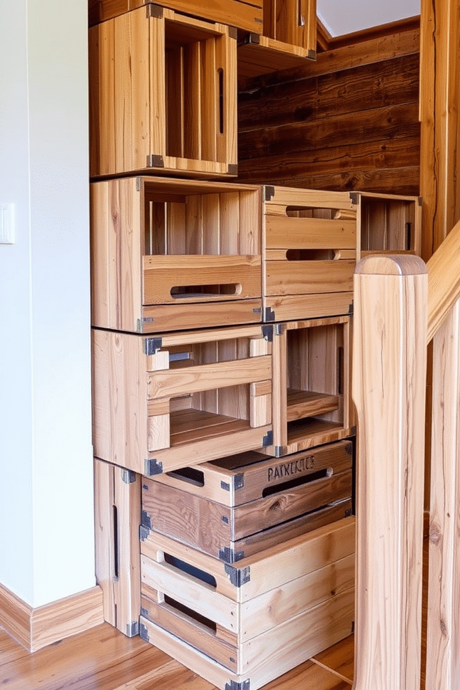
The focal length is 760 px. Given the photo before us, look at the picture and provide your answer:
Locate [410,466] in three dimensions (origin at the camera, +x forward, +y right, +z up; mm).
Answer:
(1137, 270, -181)

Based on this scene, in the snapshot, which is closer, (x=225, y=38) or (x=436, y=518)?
(x=436, y=518)

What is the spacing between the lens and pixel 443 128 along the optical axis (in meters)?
2.62

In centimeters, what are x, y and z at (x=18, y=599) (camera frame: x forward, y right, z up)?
(199, -55, -66)

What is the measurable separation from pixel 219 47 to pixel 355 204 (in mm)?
602

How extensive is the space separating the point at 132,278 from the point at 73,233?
0.23 metres

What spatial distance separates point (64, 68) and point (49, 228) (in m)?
0.40

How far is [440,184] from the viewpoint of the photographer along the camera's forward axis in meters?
2.64

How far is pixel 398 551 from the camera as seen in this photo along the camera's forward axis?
1.13 metres

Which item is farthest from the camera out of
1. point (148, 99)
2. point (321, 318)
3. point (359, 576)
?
point (321, 318)

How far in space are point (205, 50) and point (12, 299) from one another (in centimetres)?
84

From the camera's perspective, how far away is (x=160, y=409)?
182 cm

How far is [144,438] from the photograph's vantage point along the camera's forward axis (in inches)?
71.6

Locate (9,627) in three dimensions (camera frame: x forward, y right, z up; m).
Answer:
(2.03, -0.58, -0.74)

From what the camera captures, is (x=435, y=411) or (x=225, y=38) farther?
(x=225, y=38)

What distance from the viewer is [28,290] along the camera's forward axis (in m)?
1.86

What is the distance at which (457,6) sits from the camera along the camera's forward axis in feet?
8.63

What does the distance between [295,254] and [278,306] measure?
63 cm

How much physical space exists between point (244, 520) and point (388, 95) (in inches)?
67.5

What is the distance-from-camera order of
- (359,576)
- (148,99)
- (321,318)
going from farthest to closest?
(321,318) > (148,99) > (359,576)

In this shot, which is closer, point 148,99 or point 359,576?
point 359,576

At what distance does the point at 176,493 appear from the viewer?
1.93m

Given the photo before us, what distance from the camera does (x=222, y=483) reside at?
71.8 inches
